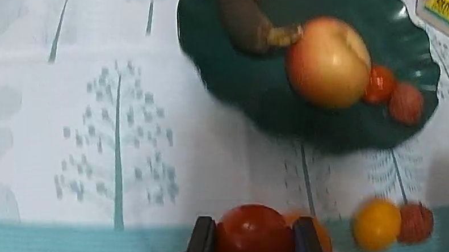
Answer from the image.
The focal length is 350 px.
With the camera looking straight north, which compass direction, east or west, leads from the small red tomato at (255, 241) toward the apple at (327, 64)?
1. west 2. east
=> 2
Trimming the image from the top edge downward, which of the apple at (327, 64) or the small red tomato at (255, 241) stays visible longer?
1. the small red tomato 2. the apple
=> 1
If the apple at (327, 64) and the small red tomato at (255, 241) traded places in a tray, with the small red tomato at (255, 241) moving to where the apple at (327, 64) is, which way in the image would the small red tomato at (255, 241) move, right or left?
1. right 2. left
=> 1
Suppose someone stood far beyond both objects, looking straight back toward the camera. Which would be nearer to them, the apple at (327, 64) or the small red tomato at (255, 241)?
1. the apple 2. the small red tomato
=> 1
